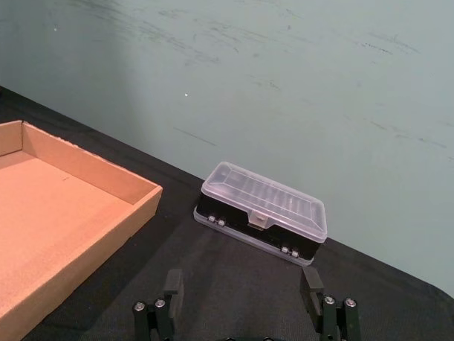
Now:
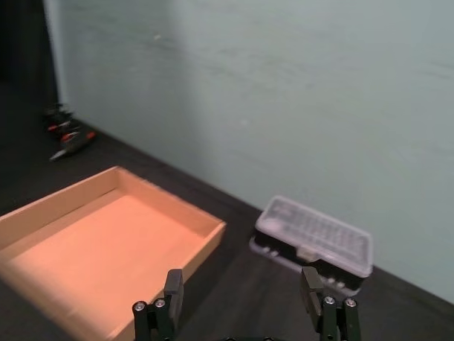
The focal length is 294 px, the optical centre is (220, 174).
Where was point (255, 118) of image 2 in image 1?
[197, 90]
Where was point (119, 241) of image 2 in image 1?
[18, 209]
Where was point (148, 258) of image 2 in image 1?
[60, 229]
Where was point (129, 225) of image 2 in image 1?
[36, 191]
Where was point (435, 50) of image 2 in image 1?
[377, 24]
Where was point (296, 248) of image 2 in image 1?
[247, 213]
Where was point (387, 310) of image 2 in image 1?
[341, 279]
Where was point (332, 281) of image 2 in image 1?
[286, 250]
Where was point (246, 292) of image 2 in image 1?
[188, 265]
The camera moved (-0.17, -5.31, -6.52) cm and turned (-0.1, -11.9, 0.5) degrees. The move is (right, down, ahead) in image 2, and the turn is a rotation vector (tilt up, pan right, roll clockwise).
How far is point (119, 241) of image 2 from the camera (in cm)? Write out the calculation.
In image 1: (18, 209)
Lens distortion: small
Without the rotation = (18, 209) rotated by (0.1, 11.9, -0.5) degrees = (98, 206)
Parallax in y = 206 - 241 = -35 px
Pixels from centre = 206 - 174 = 32 px
Depth = (focal length × move down - pixels from centre × move ahead) / parallax = (294 × (-5.31) - 32 × (-6.52)) / (-35) = (-1561.14 - (-208.64)) / (-35) = -1352.5 / (-35) = 38.6 cm
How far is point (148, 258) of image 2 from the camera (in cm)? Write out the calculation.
In image 1: (60, 229)
Lens distortion: small
Without the rotation = (60, 229) rotated by (0.1, 11.9, -0.5) degrees = (133, 225)
Parallax in y = 225 - 258 = -33 px
Pixels from centre = 225 - 174 = 51 px
Depth = (focal length × move down - pixels from centre × move ahead) / parallax = (294 × (-5.31) - 51 × (-6.52)) / (-33) = (-1561.14 - (-332.52)) / (-33) = -1228.62 / (-33) = 37.2 cm
